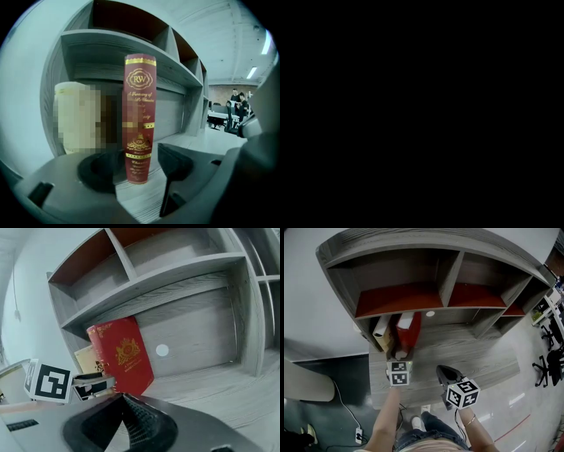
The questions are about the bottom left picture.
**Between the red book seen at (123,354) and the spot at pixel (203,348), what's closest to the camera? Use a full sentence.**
Looking at the red book seen at (123,354) and the spot at pixel (203,348), the camera sits closer to the red book seen at (123,354).

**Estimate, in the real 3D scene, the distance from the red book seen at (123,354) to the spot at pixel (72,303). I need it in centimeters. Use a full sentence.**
The vector from the red book seen at (123,354) to the spot at pixel (72,303) has a length of 34.9 centimetres.

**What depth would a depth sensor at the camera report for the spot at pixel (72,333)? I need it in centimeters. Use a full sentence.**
The image puts the spot at pixel (72,333) at a depth of 33.0 centimetres.

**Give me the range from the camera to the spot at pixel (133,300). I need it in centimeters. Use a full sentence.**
The spot at pixel (133,300) sits 32.6 centimetres from the camera.

